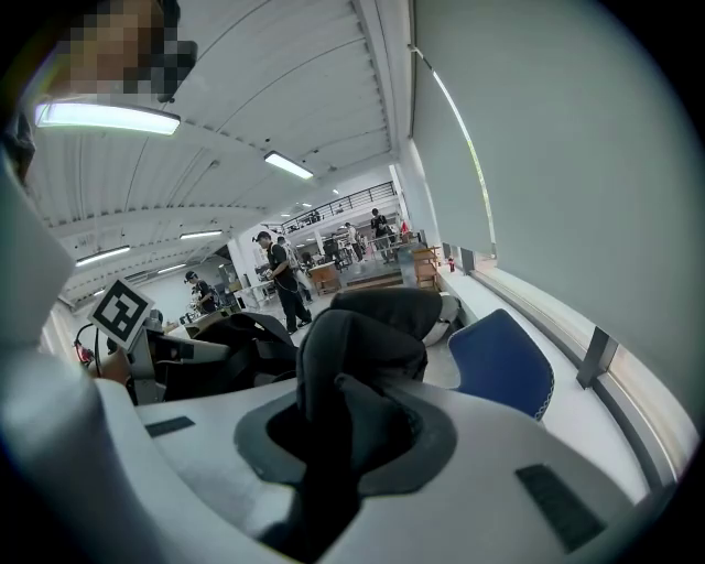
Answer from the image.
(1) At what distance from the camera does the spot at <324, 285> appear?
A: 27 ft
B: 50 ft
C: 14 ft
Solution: C
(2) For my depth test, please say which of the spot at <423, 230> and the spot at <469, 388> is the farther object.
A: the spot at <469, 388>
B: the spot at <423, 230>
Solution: B
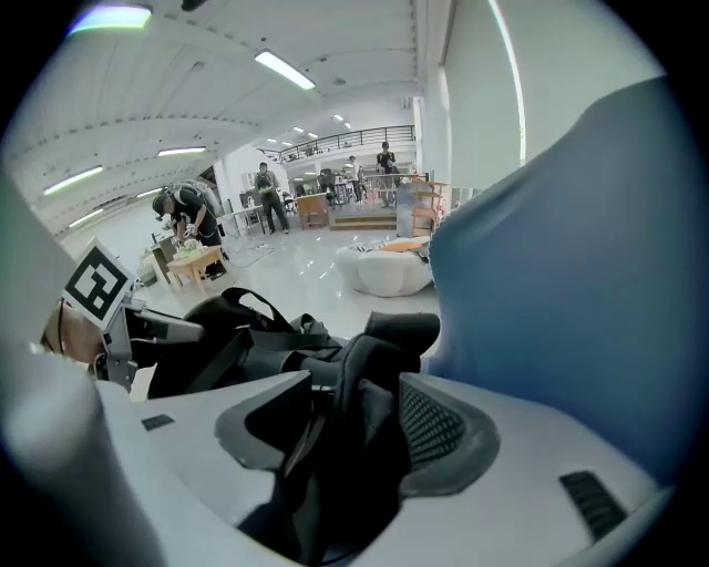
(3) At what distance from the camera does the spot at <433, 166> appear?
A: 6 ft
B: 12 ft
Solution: A
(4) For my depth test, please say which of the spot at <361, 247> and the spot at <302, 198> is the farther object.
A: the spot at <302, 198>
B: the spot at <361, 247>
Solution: A
